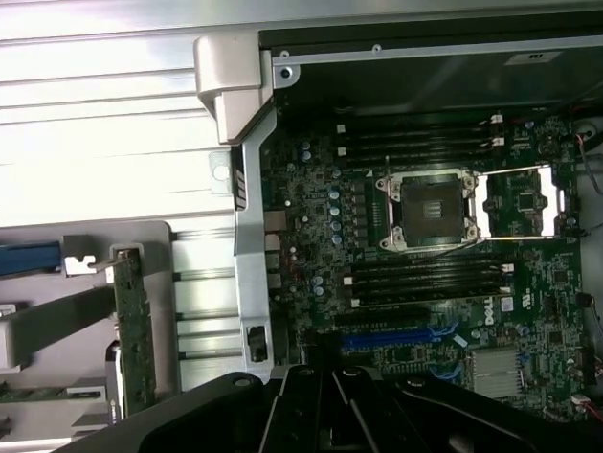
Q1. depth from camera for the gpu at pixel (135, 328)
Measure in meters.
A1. 0.308m

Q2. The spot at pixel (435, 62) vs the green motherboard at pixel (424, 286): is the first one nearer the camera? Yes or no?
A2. yes

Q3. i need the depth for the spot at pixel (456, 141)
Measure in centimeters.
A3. 35.2cm

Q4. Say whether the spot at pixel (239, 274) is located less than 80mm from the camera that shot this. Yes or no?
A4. no

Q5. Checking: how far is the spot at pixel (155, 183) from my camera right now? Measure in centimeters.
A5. 36.4cm

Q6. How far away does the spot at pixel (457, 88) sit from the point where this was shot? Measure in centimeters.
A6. 29.7cm

